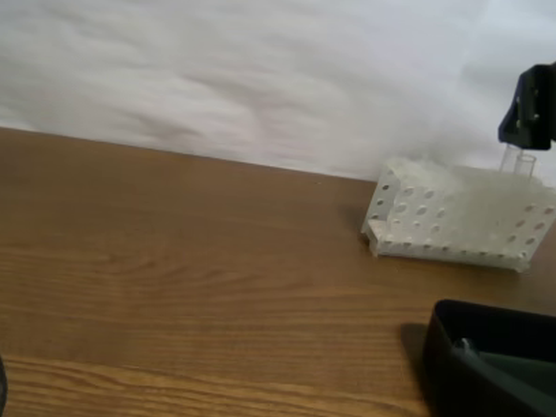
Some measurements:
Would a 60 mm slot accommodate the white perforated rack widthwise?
Nope
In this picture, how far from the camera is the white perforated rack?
458 mm
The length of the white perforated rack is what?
186 mm
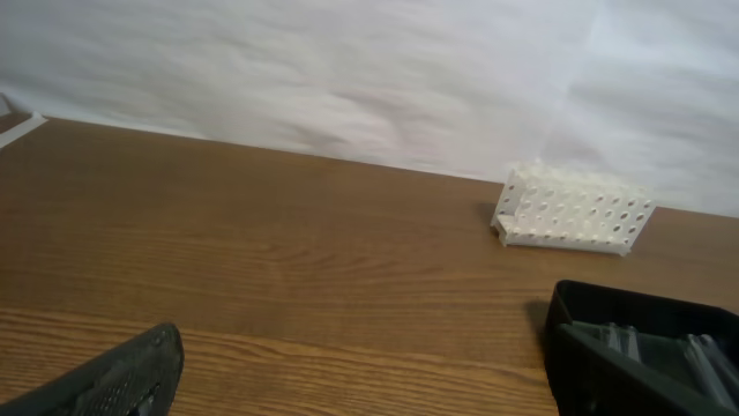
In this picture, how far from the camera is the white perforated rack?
458 mm
